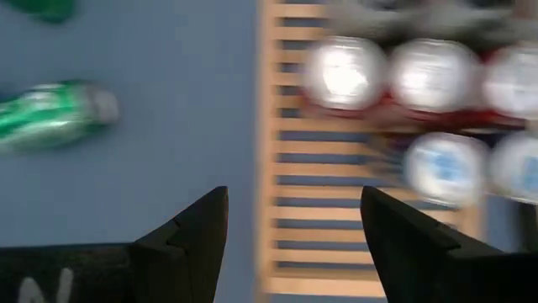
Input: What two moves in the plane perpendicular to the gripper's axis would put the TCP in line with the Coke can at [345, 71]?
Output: Move 4.4 cm right and 4.1 cm up.
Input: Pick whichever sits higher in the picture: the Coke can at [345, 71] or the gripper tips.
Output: The Coke can at [345, 71] is higher in the picture.
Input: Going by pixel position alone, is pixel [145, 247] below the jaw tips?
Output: Yes.
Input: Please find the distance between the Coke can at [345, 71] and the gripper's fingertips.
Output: About 13.1 cm straight-line.
